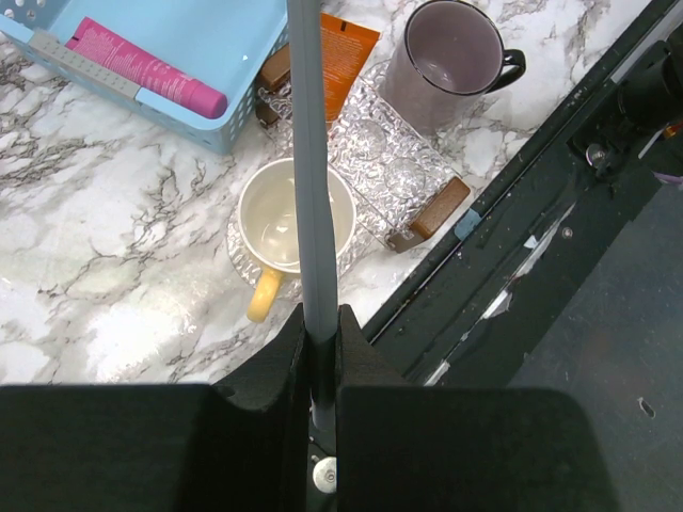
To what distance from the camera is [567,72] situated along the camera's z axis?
477 mm

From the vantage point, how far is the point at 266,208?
1.108 ft

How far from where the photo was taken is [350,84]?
297 mm

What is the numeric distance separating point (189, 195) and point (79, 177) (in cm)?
9.3

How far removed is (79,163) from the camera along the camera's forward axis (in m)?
0.36

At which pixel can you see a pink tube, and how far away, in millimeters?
(144,69), 360 millimeters

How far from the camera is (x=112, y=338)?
0.35 meters

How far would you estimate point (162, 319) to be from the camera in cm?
35.6

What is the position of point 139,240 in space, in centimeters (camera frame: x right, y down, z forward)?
(-17.9, -1.8, 36.2)

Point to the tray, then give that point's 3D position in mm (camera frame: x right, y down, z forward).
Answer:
(395, 160), at (42, -84, 348)

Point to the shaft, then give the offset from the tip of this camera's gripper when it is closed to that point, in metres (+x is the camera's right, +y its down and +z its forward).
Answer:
[311,160], offset (0.000, -0.040, -0.060)

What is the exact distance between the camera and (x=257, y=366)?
0.09m

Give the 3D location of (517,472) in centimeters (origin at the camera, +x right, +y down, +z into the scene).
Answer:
(1.2, 1.5, 3.0)

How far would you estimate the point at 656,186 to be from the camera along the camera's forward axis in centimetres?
47.4

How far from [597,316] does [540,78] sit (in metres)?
0.27

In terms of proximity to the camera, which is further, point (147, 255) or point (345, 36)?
point (147, 255)

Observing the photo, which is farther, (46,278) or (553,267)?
(553,267)

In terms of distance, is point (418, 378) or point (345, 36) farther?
point (418, 378)

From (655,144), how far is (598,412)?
1.042 ft

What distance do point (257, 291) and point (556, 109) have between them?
399 millimetres
